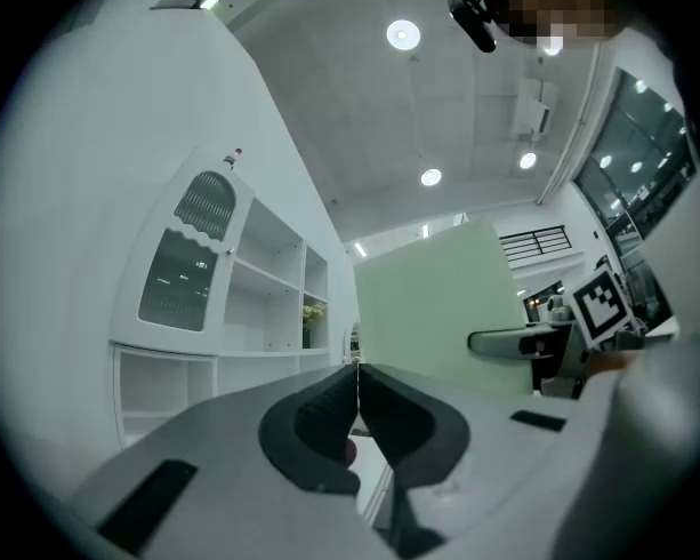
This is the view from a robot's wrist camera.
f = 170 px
- camera-nearest of the point at column 459, row 138 and the point at column 289, row 205: point at column 289, row 205
- measured depth of the point at column 485, row 178 (cm): 429
- farther from lens, the point at column 356, row 237 or the point at column 310, row 345: point at column 356, row 237
- line length the point at column 447, row 274 to the point at column 289, row 205 (cm): 142
- camera range gap the point at column 368, row 288 over the point at column 447, row 274 (cm): 5
- est. distance the point at column 310, row 345 to the point at column 368, row 288 (cm): 89
